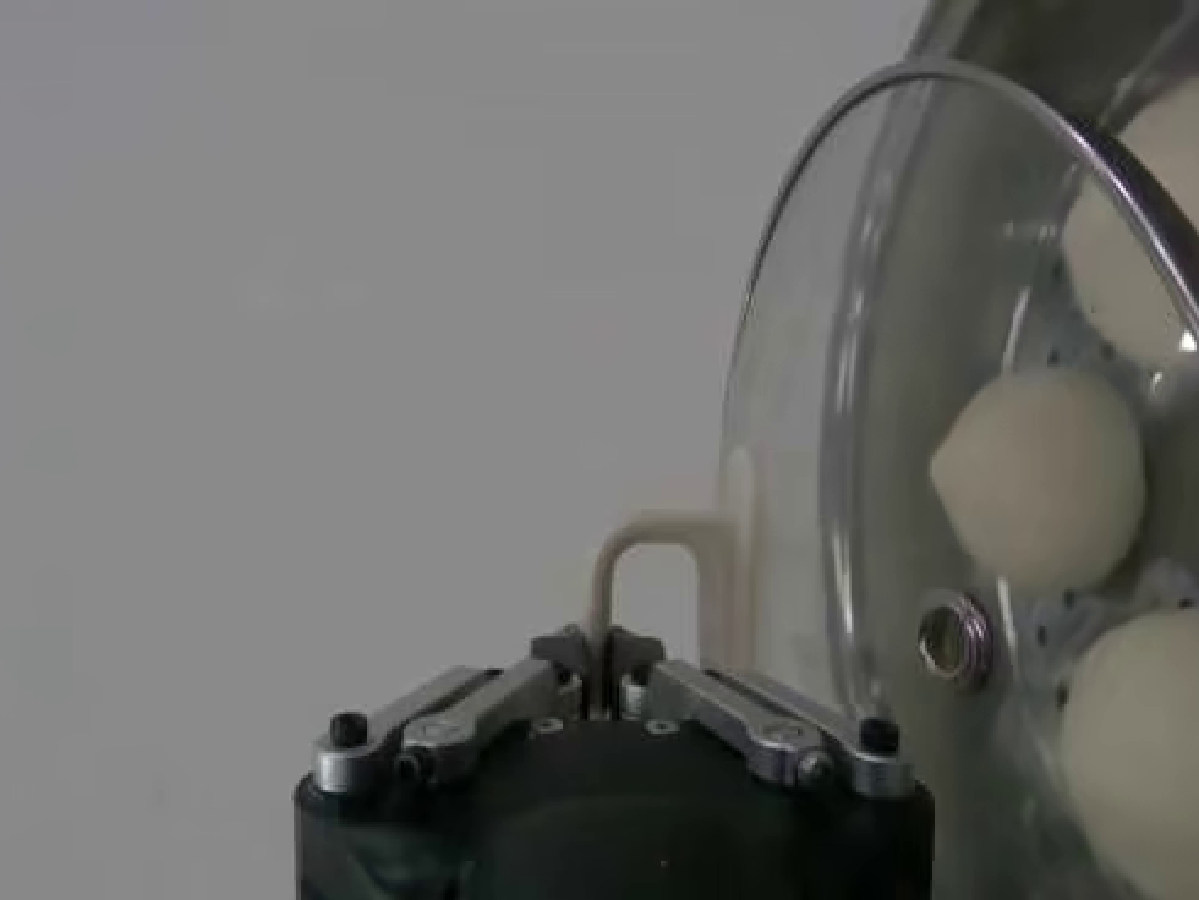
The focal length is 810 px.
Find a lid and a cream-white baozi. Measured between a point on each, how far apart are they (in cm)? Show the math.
Lid: at (1014, 424), depth: about 25.0 cm
Cream-white baozi: at (1036, 468), depth: about 24.6 cm
Difference in the image plane: about 1.4 cm
Depth difference = 25.0 - 24.6 = 0.4 cm
Total distance = sqrt(difference in the image plane^2 + depth difference^2) = sqrt(1.4^2 + 0.4^2) = 1.5 cm
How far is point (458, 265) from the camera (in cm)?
55.9
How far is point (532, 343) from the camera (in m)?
0.559
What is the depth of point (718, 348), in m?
0.567
